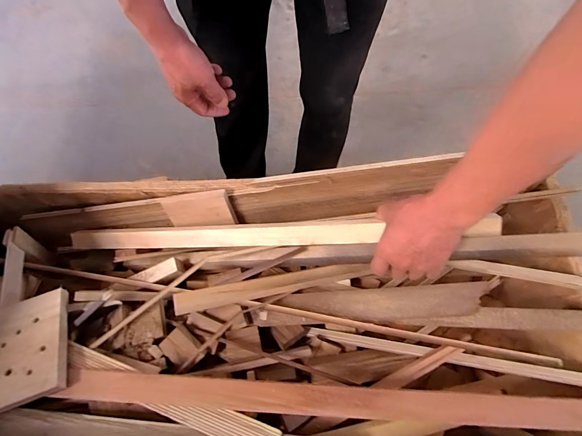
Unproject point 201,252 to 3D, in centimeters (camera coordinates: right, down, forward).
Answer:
(-15.3, 5.9, 54.2)

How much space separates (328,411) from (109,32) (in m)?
1.535

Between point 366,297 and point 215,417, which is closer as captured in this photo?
point 215,417

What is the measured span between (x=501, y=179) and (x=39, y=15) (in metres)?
1.868

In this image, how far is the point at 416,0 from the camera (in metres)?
1.435

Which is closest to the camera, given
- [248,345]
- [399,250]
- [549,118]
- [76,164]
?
[549,118]

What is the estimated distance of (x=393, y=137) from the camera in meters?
1.135

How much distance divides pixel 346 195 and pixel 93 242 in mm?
456

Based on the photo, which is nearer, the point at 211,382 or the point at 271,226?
the point at 211,382

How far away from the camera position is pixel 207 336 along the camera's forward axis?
467 mm

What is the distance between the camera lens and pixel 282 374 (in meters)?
0.471

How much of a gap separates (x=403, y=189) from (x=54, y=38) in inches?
62.61

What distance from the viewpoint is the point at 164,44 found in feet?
1.324

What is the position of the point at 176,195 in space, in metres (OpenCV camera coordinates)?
(-0.189, -0.036, 0.526)

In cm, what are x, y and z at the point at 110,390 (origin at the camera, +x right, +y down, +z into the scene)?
(-23.1, 22.0, 40.7)

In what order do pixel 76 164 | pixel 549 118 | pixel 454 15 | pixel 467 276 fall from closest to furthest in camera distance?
pixel 549 118
pixel 467 276
pixel 76 164
pixel 454 15

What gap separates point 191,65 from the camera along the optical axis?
0.432 metres

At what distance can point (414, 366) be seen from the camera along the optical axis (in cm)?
46.6

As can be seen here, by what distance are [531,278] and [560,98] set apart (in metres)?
0.315

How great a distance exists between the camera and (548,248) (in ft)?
1.283

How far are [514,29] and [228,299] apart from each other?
1.611 m

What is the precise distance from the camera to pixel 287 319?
1.623 feet
